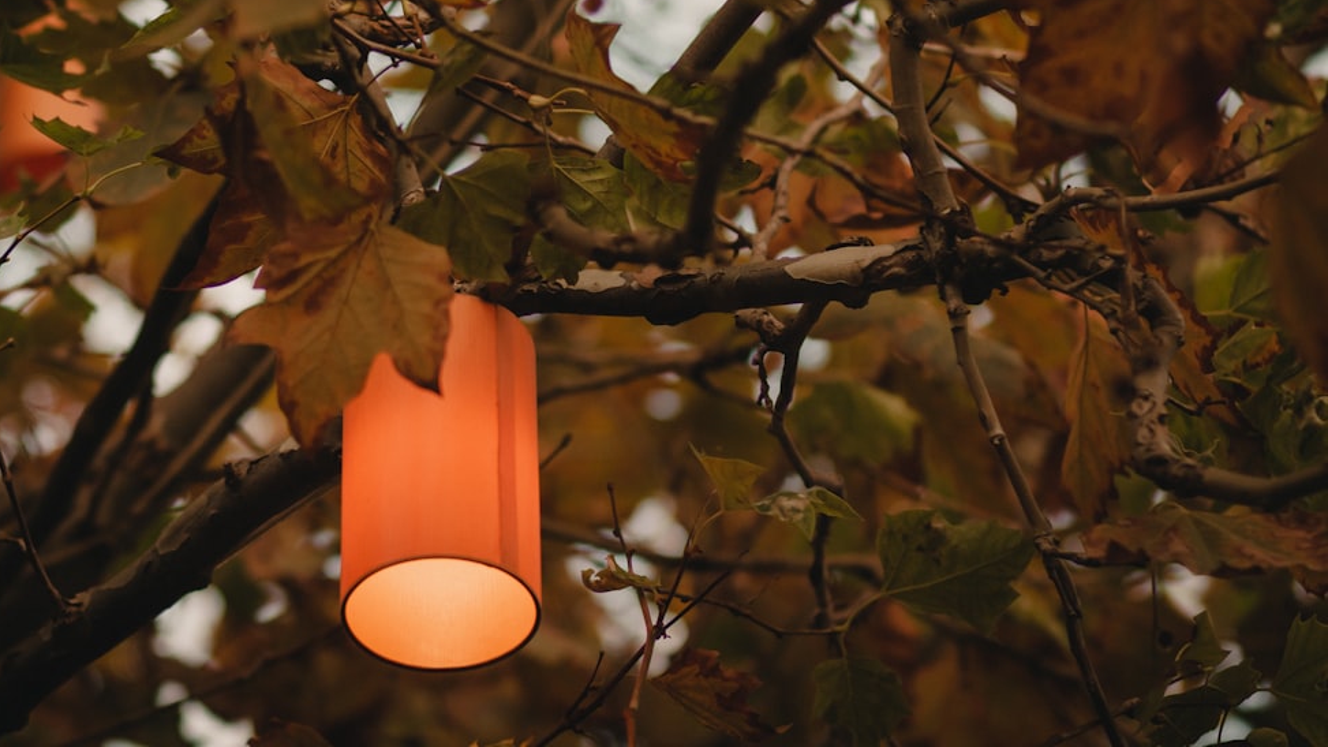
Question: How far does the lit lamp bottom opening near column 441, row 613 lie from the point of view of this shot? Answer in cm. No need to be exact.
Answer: 146cm.

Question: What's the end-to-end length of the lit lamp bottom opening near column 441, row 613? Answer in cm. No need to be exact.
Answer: 13cm.

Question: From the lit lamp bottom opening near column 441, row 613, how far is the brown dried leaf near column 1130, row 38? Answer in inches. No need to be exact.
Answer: 24in.

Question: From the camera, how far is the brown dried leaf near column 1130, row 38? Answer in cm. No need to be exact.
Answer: 119cm.

